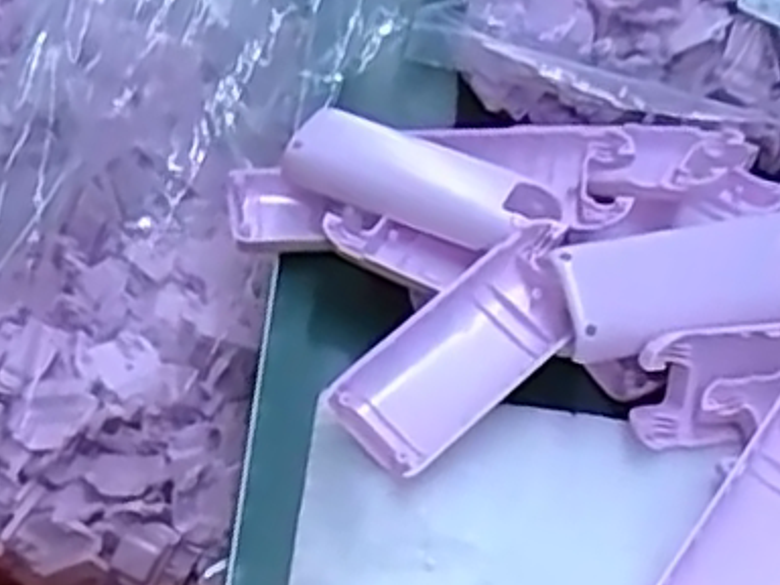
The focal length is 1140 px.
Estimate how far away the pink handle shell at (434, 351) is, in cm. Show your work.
Endpoints: (337, 418), (560, 228)
Actual size: about 10.2 cm
Size in pixels = sqrt((560 - 337)^2 + (418 - 228)^2) = 293 px
Depth = focal length * actual size / size in pixels = 1140 * 10.2 / 293 = 39.7 cm
